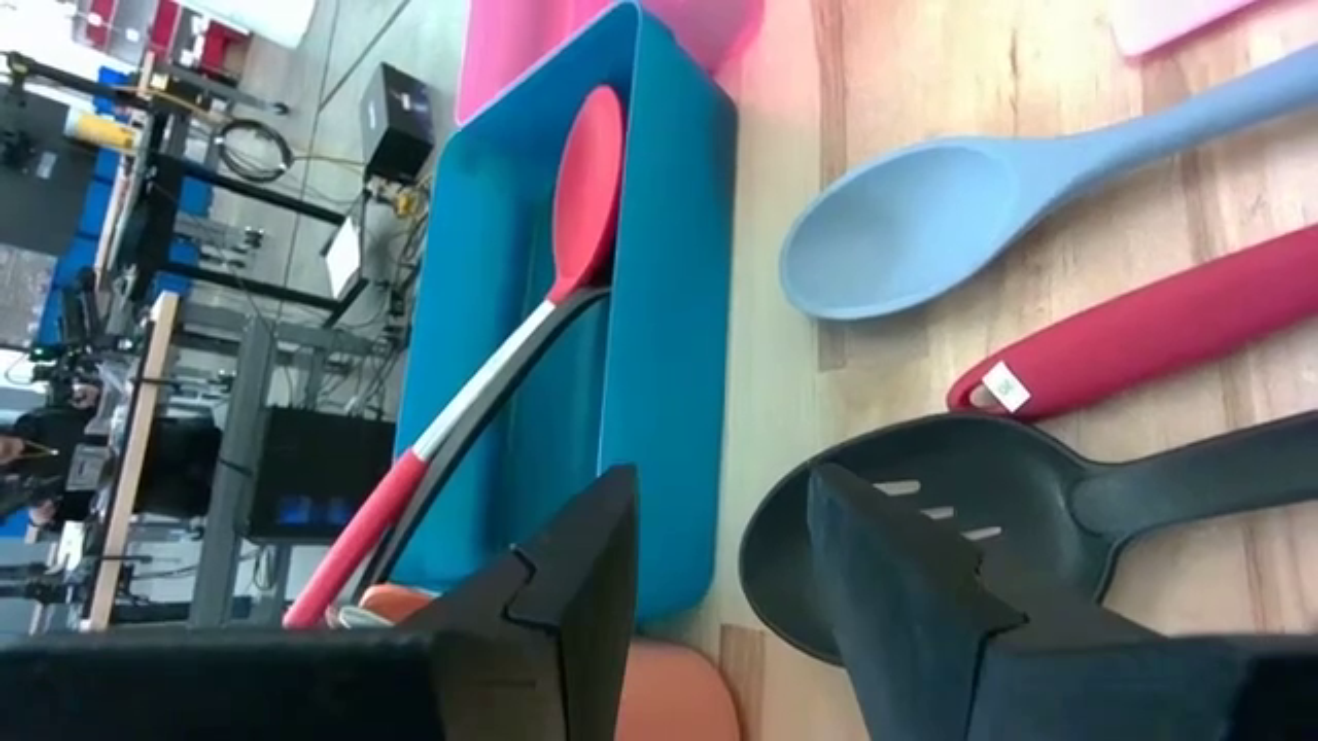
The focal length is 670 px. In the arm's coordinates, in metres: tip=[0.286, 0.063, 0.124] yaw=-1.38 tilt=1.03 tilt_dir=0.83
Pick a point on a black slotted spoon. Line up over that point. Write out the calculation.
Black slotted spoon: pixel (1051, 505)
Spot straight below the gripper: (1012, 565)
Offset right in the picture ~ 0.018 m
Offset up in the picture ~ 0.012 m
Picture right, in the arm's axes = (cos(yaw), sin(yaw)) = (cos(-1.38), sin(-1.38)) = (0.190, -0.982)
Picture up, in the arm's axes = (-sin(yaw), cos(yaw)) = (0.982, 0.190)
Move = offset right * picture right + offset up * picture up = 0.018 * (0.190, -0.982) + 0.012 * (0.982, 0.190) = (0.015, -0.015) m
Target = tip + move = (0.286, 0.063) + (0.015, -0.015) = (0.301, 0.048) m
Distance to move = sqrt(0.015**2 + (-0.015)**2) = 0.021 m
Lined up already (within 0.02 m)? 0.021 >= 0.02, so no
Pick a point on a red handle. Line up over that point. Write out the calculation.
Red handle: pixel (1183, 320)
Spot straight below the gripper: (1012, 565)
Offset right in the picture ~ 0.057 m
Offset up in the picture ~ 0.049 m
Picture right, in the arm's axes = (cos(yaw), sin(yaw)) = (cos(-1.38), sin(-1.38)) = (0.190, -0.982)
Picture up, in the arm's axes = (-sin(yaw), cos(yaw)) = (0.982, 0.190)
Move = offset right * picture right + offset up * picture up = 0.057 * (0.190, -0.982) + 0.049 * (0.982, 0.190) = (0.059, -0.047) m
Target = tip + move = (0.286, 0.063) + (0.059, -0.047) = (0.345, 0.016) m
Distance to move = sqrt(0.059**2 + (-0.047)**2) = 0.075 m
Lined up already (within 0.02 m)? 0.075 >= 0.02, so no
